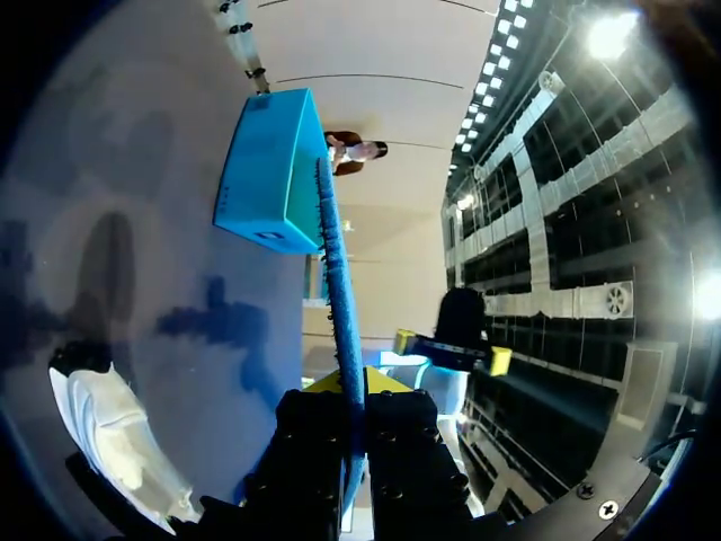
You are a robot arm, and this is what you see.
- Compare the depth of point (504, 301) and point (409, 311). Which is farther?
- point (504, 301)
- Please tell me the depth of point (341, 215) as seen from the camera. Use cm. Round it.
- 275 cm
- Is point (169, 378) more distant from the camera than 10 cm? Reply YES or NO.
- YES
- camera to point (340, 153) distance pls
Use cm. Round it.
- 190 cm
- From where this photo was taken, how far away is point (252, 292), in cm? Round it.
- 53 cm
- Estimate depth: point (254, 287). Use cm. Round it.
- 54 cm
